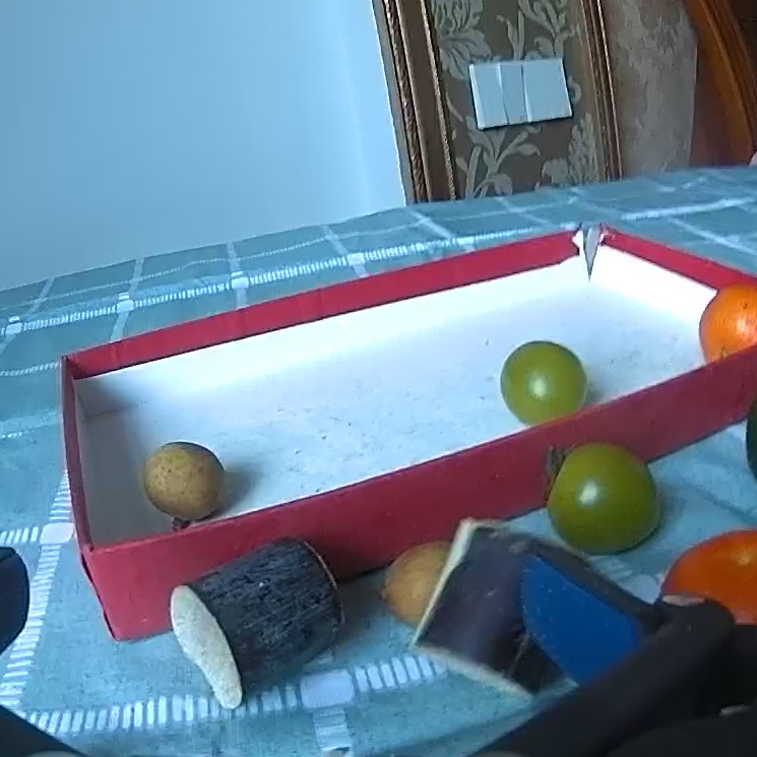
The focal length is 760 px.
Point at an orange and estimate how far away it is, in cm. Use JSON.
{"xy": [742, 316], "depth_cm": 26.1}
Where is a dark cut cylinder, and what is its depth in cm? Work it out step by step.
Pixel: (256, 618)
Opposite edges: (227, 564), (293, 672)
Size in the image = √((293 - 227)² + (672 - 564)²) = 127 px
Real size ≈ 3.1 cm
Distance = focal length × real size / size in the image = 760 × 3.1 / 127 = 18.6 cm
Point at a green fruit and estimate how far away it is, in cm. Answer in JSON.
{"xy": [601, 499], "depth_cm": 19.5}
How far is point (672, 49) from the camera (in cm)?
110.1
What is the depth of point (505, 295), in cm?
40.7
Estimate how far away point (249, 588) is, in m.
0.174
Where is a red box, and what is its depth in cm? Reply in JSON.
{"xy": [329, 384], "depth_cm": 34.8}
